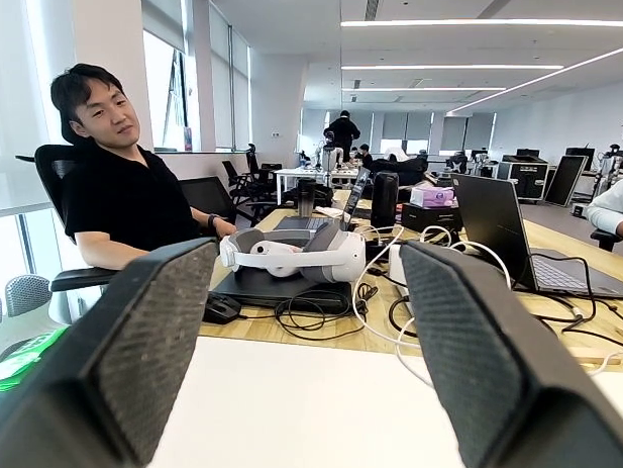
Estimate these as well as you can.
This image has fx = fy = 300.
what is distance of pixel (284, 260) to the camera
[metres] 0.61 metres
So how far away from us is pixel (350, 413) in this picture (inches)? 13 inches
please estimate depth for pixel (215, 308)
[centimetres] 54 centimetres
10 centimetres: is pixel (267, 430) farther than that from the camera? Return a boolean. True
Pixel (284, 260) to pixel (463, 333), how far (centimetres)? 55 centimetres
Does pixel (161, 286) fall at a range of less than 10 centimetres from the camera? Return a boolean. True
